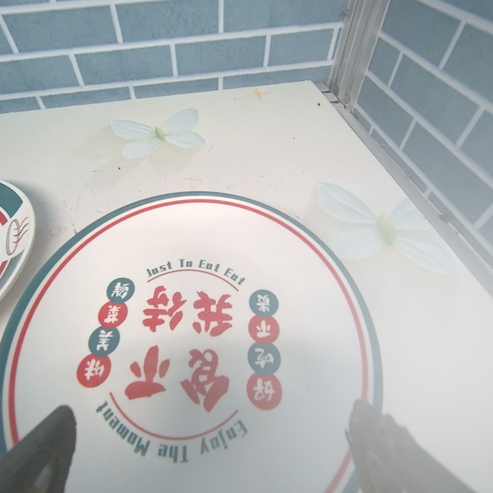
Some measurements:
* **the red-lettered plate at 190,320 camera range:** 7.1 in
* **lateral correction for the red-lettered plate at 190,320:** left: 0.3 in
